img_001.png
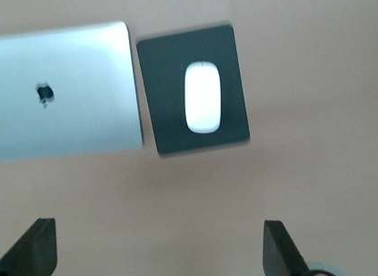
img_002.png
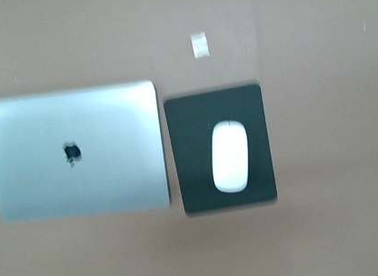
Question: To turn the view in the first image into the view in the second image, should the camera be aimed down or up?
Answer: Up

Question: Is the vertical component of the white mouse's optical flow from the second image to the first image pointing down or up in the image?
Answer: Up

